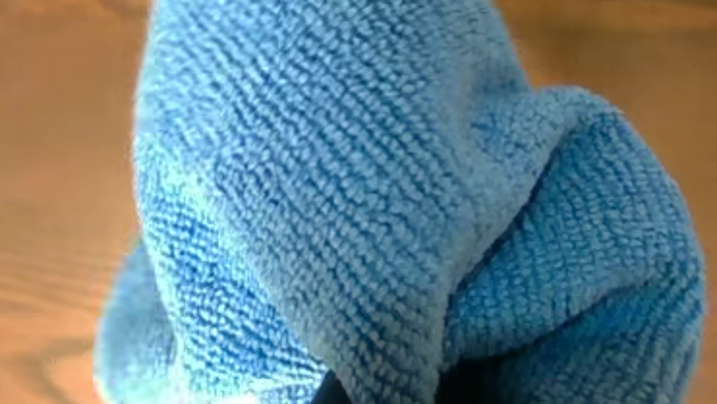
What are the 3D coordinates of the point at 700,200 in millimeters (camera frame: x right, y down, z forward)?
(169, -1, 300)

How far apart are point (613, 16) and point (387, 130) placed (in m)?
0.26

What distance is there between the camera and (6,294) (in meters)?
0.40

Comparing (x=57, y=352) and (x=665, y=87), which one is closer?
(x=665, y=87)

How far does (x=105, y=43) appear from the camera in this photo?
1.157ft

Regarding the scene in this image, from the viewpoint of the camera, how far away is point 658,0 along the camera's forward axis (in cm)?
28.6

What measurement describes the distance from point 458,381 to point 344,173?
3.2 cm

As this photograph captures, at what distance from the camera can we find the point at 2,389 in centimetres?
41.5

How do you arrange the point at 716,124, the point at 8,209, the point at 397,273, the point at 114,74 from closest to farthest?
the point at 397,273 → the point at 716,124 → the point at 114,74 → the point at 8,209

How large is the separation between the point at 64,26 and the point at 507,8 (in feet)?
0.80

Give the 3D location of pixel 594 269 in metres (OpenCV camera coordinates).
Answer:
(0.032, 0.009, 0.082)

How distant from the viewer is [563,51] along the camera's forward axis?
0.30 m

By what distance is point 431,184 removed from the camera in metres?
0.08

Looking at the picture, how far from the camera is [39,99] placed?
0.37 m

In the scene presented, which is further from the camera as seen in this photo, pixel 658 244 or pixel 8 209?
pixel 8 209

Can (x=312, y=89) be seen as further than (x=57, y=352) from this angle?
No

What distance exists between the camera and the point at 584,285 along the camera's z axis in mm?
82

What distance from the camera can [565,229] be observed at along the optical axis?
0.09 m

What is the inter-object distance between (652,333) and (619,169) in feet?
0.07

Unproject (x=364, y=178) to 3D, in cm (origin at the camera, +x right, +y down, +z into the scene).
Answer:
(0.1, -0.3, 7.9)

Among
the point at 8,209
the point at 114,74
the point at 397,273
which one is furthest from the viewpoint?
the point at 8,209

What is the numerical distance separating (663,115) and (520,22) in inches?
3.29

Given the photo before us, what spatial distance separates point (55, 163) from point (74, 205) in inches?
1.06
